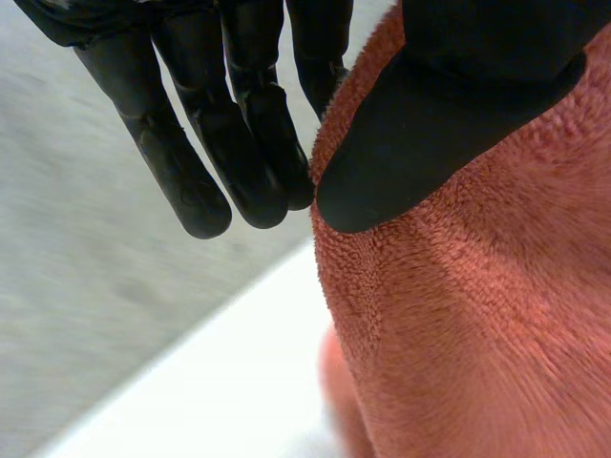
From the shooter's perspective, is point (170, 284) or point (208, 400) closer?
point (208, 400)

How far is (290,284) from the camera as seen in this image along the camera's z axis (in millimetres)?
562

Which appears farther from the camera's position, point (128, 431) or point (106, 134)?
point (106, 134)

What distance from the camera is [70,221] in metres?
0.512

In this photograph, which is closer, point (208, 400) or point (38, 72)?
point (208, 400)

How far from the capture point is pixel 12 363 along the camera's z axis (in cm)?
45.5

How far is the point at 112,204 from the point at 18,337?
20.5 cm

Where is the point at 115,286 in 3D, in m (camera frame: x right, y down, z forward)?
(-0.274, 0.079, 0.537)

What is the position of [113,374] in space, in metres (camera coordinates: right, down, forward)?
(-0.270, 0.199, 0.519)

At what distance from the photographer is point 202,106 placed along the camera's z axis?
12.3 cm

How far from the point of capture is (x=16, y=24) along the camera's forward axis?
502mm

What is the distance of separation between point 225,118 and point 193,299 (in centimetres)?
52.5

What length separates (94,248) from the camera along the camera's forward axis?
20.74 inches

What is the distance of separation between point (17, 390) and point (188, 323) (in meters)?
0.222

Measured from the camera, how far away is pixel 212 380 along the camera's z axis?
1.344ft

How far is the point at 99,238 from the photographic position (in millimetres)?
532

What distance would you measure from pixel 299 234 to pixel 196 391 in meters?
0.402

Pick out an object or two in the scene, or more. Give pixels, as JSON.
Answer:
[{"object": "towel", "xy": [477, 334]}]
